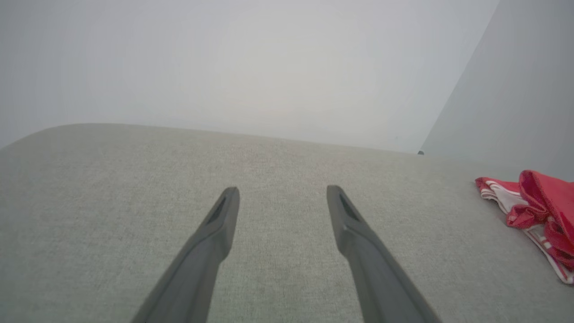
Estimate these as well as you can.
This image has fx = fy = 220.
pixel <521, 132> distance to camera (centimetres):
68.6
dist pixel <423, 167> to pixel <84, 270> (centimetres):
46.6
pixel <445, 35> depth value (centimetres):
53.2
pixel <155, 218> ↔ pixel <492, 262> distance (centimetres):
34.7
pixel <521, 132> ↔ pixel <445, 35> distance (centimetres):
46.4
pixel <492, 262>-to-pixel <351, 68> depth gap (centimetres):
33.1
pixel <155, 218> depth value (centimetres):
20.8
